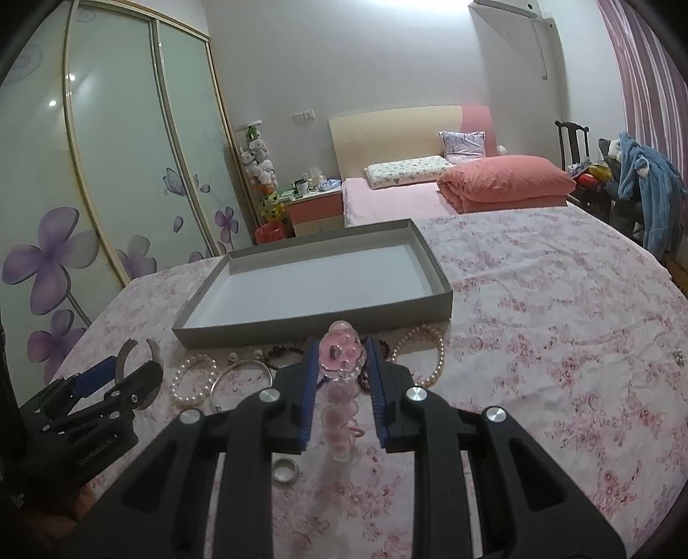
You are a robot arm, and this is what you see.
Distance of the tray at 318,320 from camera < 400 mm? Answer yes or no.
Yes
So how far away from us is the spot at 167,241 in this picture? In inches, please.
47.2 in from the camera.
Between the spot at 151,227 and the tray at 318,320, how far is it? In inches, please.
~51.3 in
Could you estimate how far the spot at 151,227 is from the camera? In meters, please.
Depth: 1.079 m.
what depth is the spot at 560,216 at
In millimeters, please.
It's 394 mm away.
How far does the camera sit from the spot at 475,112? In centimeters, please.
I'd say 177.0 cm.
